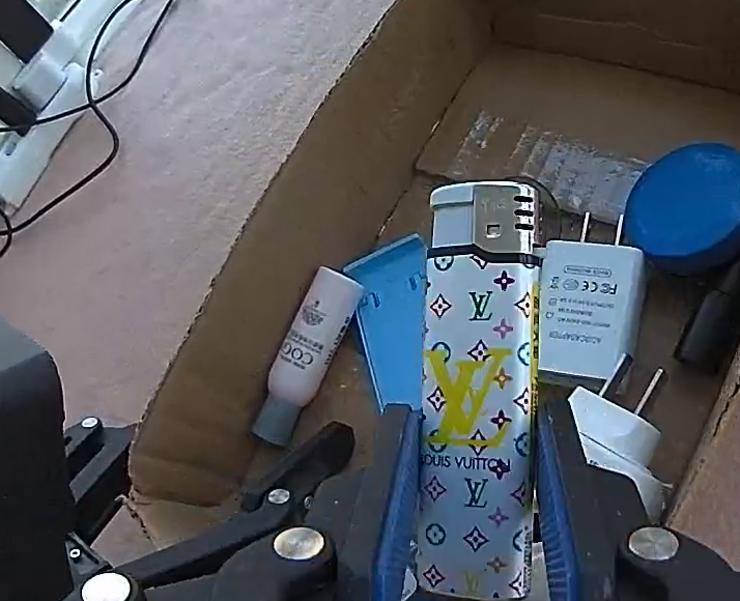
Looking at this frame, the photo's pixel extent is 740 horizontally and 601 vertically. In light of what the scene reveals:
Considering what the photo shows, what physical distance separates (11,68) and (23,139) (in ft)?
0.20

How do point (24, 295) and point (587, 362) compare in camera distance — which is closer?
point (587, 362)

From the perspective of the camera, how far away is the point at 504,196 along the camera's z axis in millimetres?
120

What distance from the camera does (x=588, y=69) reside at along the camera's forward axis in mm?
258

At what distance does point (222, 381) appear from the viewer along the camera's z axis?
24.0 cm

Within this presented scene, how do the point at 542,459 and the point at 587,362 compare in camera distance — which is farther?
the point at 587,362

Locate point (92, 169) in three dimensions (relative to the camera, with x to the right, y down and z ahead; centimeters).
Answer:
(-20.1, -8.9, 42.2)

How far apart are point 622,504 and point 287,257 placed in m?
0.18

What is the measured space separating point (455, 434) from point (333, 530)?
0.04 m

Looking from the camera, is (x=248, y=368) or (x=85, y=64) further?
(x=85, y=64)

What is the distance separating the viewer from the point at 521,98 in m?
0.27

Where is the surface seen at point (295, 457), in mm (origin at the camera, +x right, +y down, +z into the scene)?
(-26, 54, 216)

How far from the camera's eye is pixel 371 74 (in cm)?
24.6

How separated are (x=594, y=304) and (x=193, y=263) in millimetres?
216

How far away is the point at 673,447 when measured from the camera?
7.47 inches

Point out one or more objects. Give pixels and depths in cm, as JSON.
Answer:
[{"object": "cardboard box", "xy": [645, 7], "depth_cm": 21.7}, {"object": "patterned lighter", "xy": [478, 367], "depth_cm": 11.6}]

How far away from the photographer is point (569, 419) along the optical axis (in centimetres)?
10.9

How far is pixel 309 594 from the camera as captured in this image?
3.04 inches
